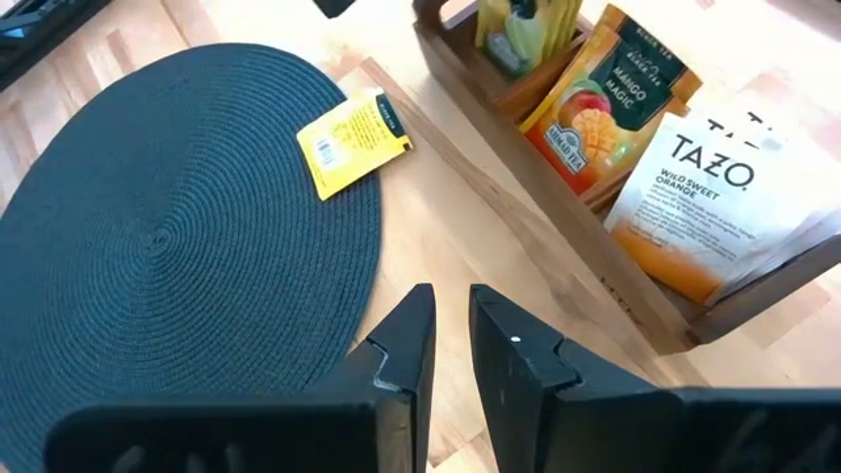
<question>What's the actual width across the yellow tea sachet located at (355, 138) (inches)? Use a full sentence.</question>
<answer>The estimated width of the yellow tea sachet located at (355, 138) is 2.9in.</answer>
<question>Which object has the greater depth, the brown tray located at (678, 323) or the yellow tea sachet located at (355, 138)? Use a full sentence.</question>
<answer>Of the pair the brown tray located at (678, 323) and the yellow tea sachet located at (355, 138), the one farther out is the yellow tea sachet.</answer>
